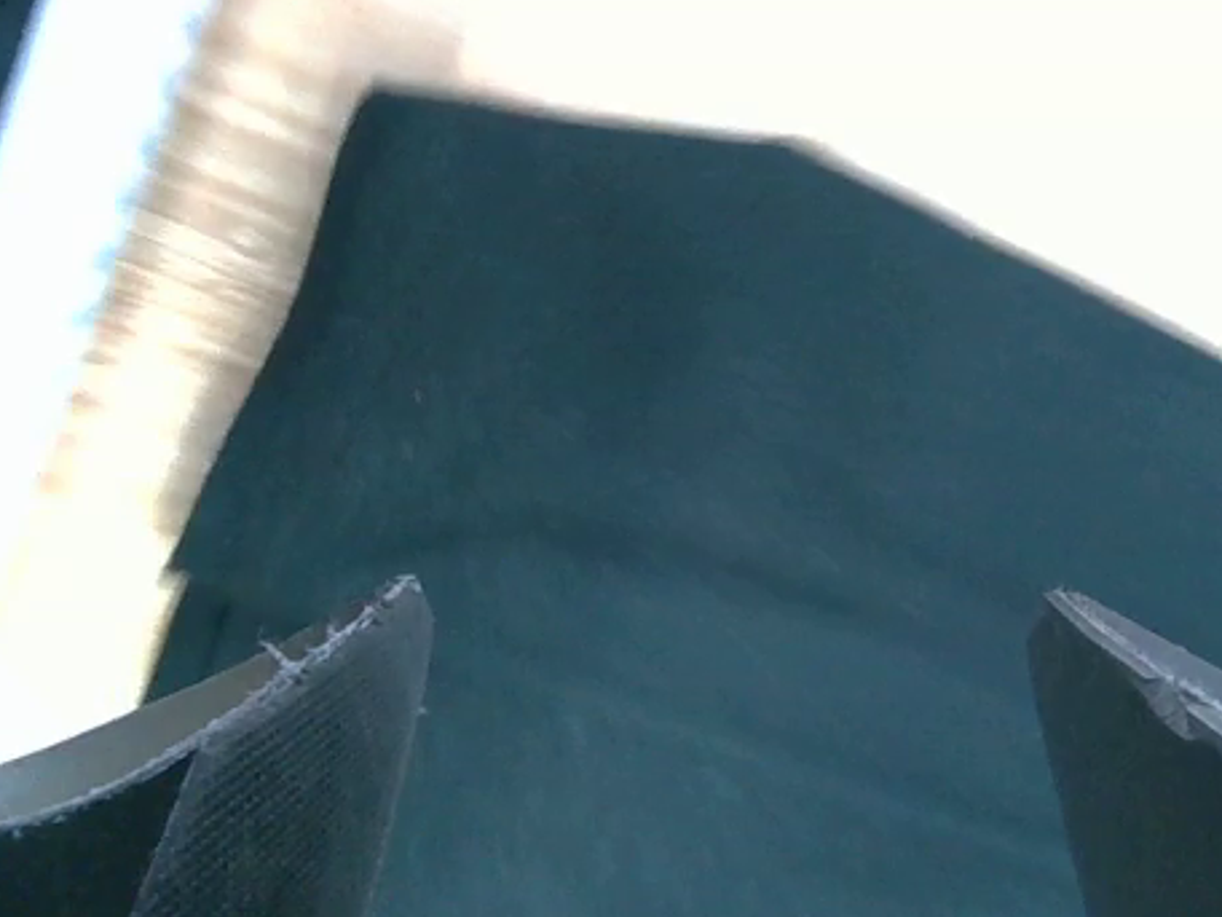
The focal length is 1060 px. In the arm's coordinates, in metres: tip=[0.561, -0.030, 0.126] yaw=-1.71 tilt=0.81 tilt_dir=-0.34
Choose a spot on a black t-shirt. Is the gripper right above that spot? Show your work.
Black t-shirt: at (738, 457)
Spot straight below the gripper: (652, 515)
Offset right in the image ≈ 0.020 m
Offset up in the image ≈ 0.014 m
Image right, in the arm's axes = (cos(yaw), sin(yaw)) = (cos(-1.71), sin(-1.71)) = (-0.139, -0.990)
Image up, in the arm's axes = (-sin(yaw), cos(yaw)) = (0.990, -0.139)
Move = offset right × image right + offset up × image up = 0.020 × (-0.139, -0.990) + 0.014 × (0.990, -0.139) = (0.011, -0.022) m
Goal = tip + move = (0.561, -0.030) + (0.011, -0.022) = (0.572, -0.052) m
Length of the move = √(0.011² + (-0.022)²) = 0.025 m
Lined up (within 0.02 m)? 0.025 ≥ 0.02, so no
